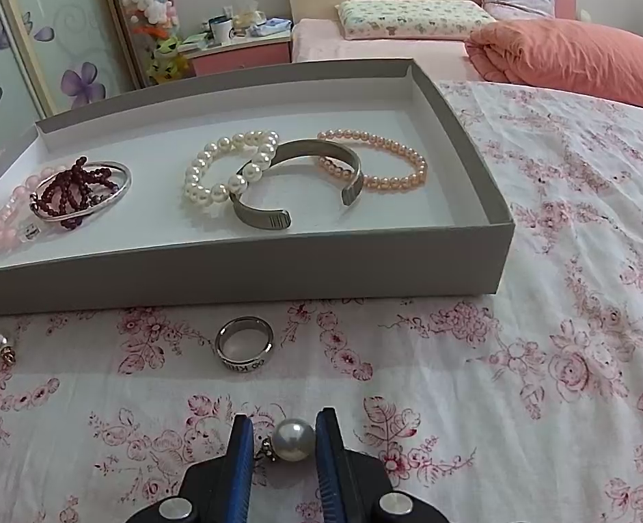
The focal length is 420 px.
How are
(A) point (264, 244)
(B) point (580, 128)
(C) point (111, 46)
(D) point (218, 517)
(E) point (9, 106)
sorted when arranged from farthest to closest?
(C) point (111, 46) > (E) point (9, 106) > (B) point (580, 128) > (A) point (264, 244) > (D) point (218, 517)

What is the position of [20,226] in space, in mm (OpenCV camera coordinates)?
(-193, -30, 224)

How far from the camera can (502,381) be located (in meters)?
0.130

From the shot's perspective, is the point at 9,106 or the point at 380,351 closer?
the point at 380,351

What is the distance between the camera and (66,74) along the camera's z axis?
1.382 m

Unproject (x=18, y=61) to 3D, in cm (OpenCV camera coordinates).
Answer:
(-104.0, -77.1, 109.5)

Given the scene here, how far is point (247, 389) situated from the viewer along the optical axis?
0.136m

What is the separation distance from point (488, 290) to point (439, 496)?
82 millimetres

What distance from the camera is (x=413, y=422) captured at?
0.402ft

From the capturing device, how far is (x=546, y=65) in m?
0.851

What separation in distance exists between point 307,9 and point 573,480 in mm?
2130

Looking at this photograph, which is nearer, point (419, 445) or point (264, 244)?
point (419, 445)

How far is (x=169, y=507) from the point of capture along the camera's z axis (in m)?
0.068

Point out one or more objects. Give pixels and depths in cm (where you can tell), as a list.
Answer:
- grey tray [184,288]: 15.5 cm
- silver ring [245,342]
- pearl earring [291,439]: 11.2 cm

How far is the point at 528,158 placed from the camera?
0.236 m

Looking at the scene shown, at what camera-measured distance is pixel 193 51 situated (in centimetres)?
168.0

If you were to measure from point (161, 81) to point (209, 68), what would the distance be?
31.6cm

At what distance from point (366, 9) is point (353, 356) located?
180.4 centimetres
